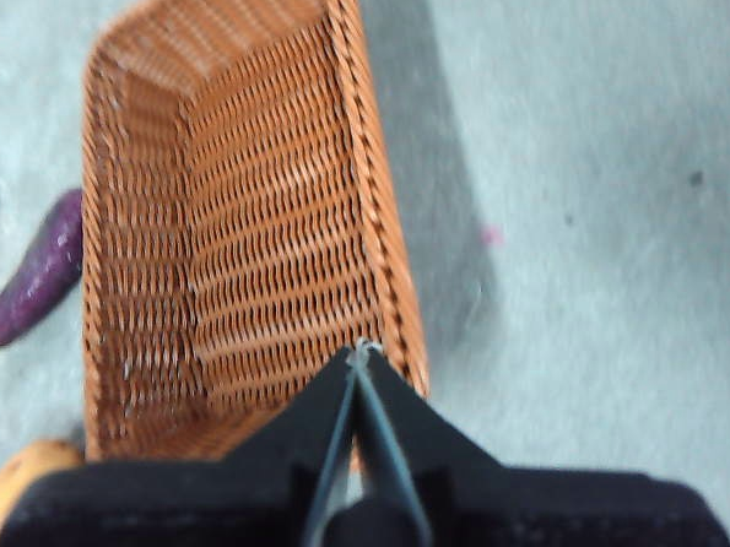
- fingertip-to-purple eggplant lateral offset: 21.6cm left
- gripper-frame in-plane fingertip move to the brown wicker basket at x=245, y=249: 6.8cm left, 4.4cm down
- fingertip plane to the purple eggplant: 23.9cm
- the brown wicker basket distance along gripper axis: 18.7cm
